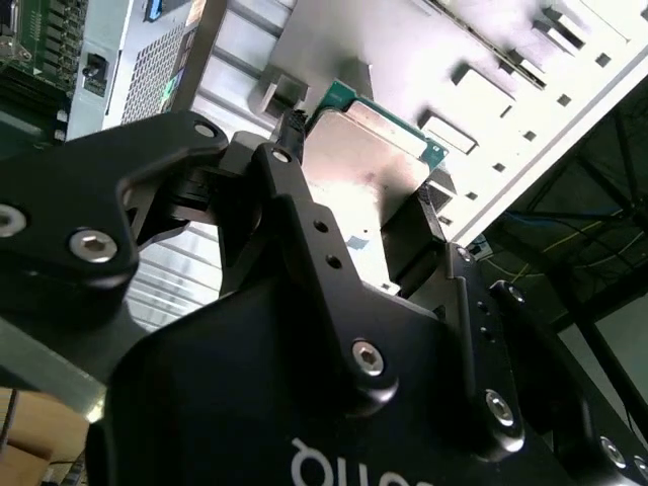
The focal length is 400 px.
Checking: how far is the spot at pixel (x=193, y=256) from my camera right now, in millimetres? 493
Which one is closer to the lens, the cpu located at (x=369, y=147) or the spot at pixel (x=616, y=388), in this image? cpu located at (x=369, y=147)
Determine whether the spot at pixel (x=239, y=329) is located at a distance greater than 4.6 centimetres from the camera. yes
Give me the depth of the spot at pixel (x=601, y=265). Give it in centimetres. 155.4
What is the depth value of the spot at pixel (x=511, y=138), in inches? 15.1
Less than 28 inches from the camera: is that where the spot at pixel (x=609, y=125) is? no
